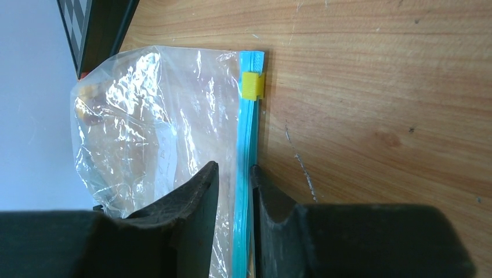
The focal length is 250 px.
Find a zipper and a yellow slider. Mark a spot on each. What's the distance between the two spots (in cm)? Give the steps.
Zipper: pixel (246, 139), depth ≈ 14.4 cm
Yellow slider: pixel (253, 86), depth ≈ 13.2 cm
Difference across the image ≈ 2.8 cm
Depth difference = 14.4 − 13.2 = 1.2 cm
Straight-line distance = √(difference across the image² + depth difference²) = √(2.8² + 1.2²) = 3.0 cm
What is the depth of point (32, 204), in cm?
64.0
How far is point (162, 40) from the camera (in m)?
0.212
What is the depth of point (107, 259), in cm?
3.9
